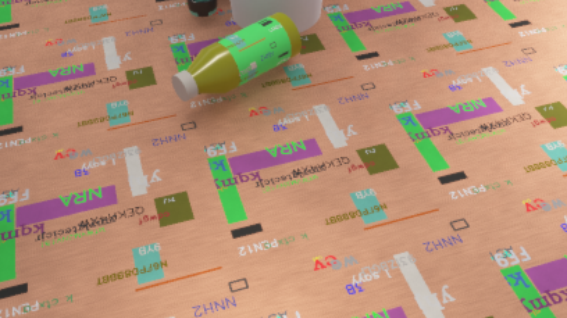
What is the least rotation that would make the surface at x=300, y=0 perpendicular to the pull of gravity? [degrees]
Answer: 87 degrees.
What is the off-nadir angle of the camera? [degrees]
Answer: 44 degrees.
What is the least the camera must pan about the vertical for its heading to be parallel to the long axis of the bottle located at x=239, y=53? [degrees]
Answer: 50 degrees.
